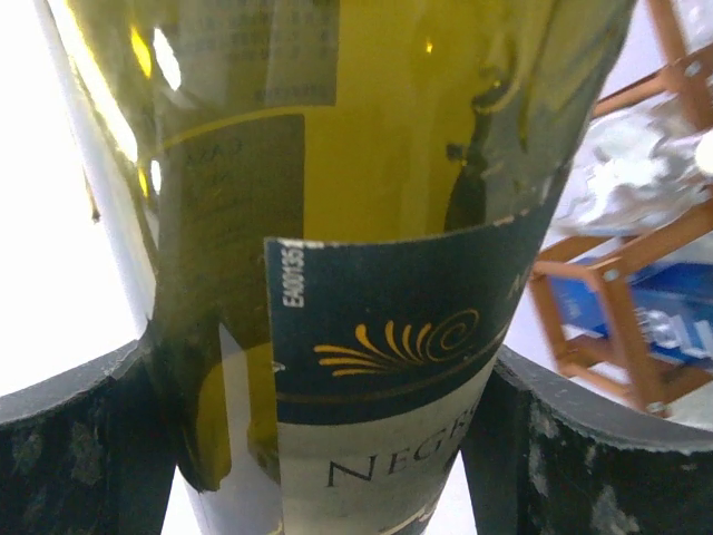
The spot at (146,120) is at a depth of 0.06 m.
By my estimate, the spot at (422,383) is 0.07 m from the camera.
The z-distance from the camera to the spot at (475,483) is 0.12 m.
